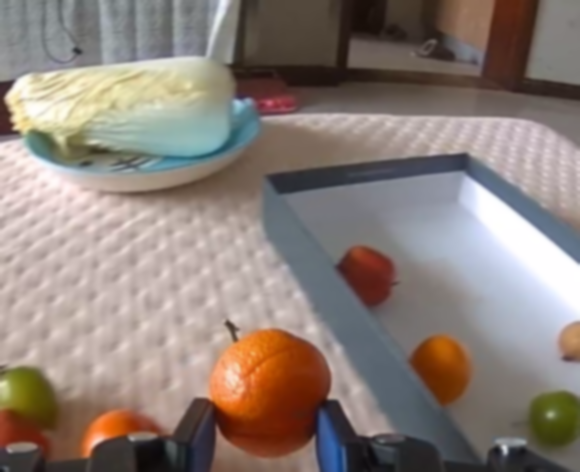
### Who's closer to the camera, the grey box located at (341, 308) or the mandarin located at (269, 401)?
the mandarin

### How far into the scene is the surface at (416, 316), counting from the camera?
306 millimeters

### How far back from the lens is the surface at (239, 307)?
308 millimeters

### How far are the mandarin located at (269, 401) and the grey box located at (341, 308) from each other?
134 millimeters

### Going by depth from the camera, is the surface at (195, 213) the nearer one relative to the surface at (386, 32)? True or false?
true

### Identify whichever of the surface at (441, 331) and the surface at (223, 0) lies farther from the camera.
the surface at (223, 0)

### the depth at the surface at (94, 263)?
334 millimeters

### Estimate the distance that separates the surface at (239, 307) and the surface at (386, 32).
3420 millimeters

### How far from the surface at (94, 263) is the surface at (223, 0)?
1467 millimeters

